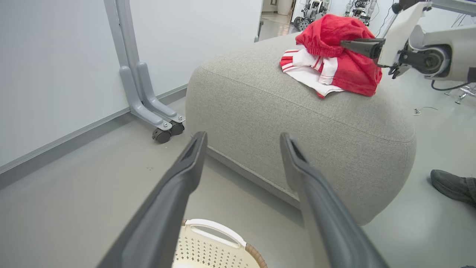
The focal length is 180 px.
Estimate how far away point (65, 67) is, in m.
0.48
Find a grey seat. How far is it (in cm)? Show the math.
Location: (298, 123)
Edge pixels: (193, 72), (410, 172)
Span in the image = √((410 − 193)² + (172 − 72)²) = 239 px
True span ≈ 51.7 cm
Depth = focal length × true span / span in the image = 180 × 51.7 / 239 = 38.9 cm
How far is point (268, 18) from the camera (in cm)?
416.8
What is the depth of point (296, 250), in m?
0.45
